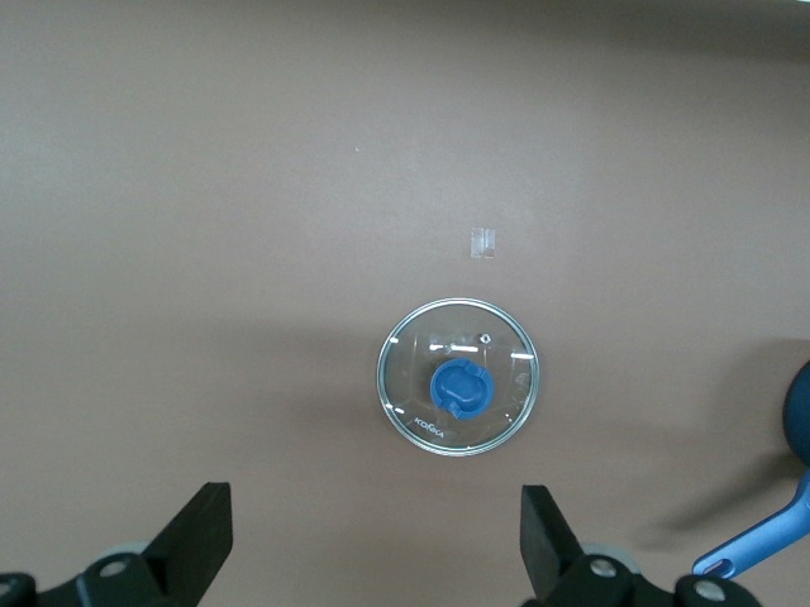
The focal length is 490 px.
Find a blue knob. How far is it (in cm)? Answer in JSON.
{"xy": [462, 386], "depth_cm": 47.3}
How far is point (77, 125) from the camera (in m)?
0.497
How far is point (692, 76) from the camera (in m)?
0.492
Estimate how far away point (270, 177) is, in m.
0.503
